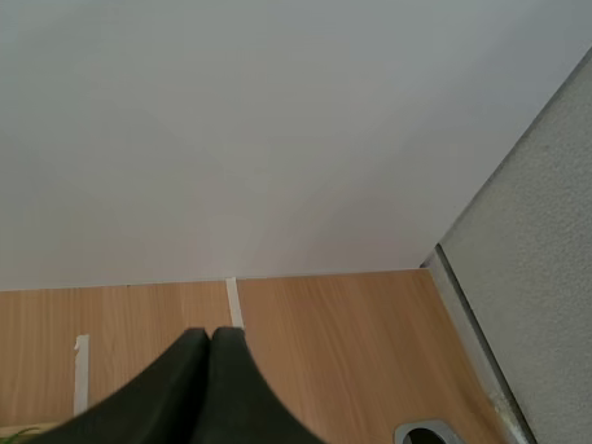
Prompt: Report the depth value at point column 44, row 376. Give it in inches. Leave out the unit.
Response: 18.6

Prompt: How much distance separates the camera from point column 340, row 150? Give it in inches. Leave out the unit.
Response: 18.1

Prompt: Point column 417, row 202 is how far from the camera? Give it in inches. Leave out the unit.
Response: 22.0

